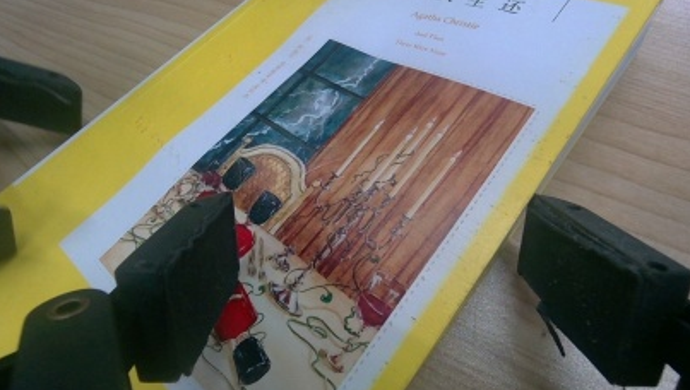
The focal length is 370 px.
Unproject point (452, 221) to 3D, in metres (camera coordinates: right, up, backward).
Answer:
(0.024, -0.006, -0.084)

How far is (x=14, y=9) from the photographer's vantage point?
227 mm

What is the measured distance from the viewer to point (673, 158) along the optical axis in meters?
0.12

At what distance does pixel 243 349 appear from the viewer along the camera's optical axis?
81 millimetres

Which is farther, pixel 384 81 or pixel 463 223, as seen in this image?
pixel 384 81

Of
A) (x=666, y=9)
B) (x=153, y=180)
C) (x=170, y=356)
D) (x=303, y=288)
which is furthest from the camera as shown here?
(x=666, y=9)

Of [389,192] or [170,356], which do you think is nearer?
[170,356]

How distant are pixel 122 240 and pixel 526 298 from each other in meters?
0.11

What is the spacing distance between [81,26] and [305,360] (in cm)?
22.9

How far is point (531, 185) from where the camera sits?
0.08 meters

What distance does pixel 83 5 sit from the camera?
0.708 feet

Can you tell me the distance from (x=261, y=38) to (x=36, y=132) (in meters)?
0.11

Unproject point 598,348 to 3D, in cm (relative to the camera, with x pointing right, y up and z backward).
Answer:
(4.8, -2.9, -6.9)

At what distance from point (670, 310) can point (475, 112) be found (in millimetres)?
58

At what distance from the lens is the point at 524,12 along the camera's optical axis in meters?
0.11

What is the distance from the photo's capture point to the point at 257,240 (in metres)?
0.10

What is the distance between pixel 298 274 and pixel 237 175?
0.109ft

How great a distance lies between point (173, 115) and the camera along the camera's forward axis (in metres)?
0.12

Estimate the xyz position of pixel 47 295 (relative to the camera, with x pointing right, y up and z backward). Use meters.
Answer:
(-0.076, -0.026, -0.094)

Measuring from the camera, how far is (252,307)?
0.09 m

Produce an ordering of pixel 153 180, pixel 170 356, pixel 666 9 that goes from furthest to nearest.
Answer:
pixel 666 9, pixel 153 180, pixel 170 356
